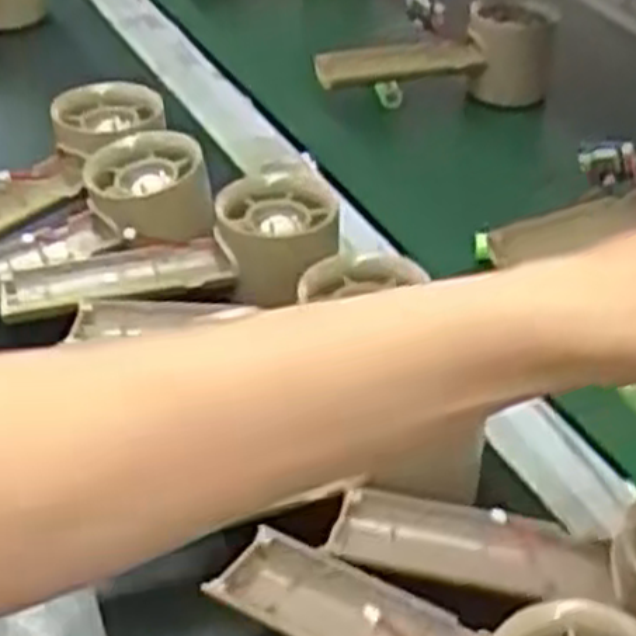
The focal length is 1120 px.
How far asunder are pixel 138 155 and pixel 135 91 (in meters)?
0.065

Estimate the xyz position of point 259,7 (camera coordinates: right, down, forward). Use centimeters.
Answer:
(-4.8, -26.4, 100.4)

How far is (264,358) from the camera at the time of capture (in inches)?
11.25

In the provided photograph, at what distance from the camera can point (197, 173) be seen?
55.1cm

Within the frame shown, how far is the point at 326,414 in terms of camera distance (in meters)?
0.285

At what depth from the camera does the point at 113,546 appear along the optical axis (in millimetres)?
298

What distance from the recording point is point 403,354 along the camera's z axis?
0.278m

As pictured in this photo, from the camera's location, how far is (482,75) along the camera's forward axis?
755 millimetres

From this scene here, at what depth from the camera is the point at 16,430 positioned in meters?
0.284

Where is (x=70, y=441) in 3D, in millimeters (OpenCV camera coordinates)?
(-61, 31, 284)

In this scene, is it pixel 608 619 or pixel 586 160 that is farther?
pixel 586 160

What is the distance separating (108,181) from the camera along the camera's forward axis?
22.47 inches

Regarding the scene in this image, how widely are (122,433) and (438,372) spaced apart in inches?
3.17

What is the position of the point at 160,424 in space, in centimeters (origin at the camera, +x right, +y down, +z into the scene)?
(-3.9, 2.7, 28.4)

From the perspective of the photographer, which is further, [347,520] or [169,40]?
[169,40]

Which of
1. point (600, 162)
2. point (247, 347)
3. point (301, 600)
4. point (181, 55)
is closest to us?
point (247, 347)

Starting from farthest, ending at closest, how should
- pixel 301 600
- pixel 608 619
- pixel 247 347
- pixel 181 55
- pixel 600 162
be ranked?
pixel 181 55, pixel 600 162, pixel 301 600, pixel 608 619, pixel 247 347

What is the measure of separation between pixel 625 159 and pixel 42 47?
0.431 m

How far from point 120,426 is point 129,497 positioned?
0.065ft

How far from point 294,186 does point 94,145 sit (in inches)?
4.91

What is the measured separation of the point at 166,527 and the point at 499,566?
14.1 cm

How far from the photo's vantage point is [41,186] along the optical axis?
1.953ft
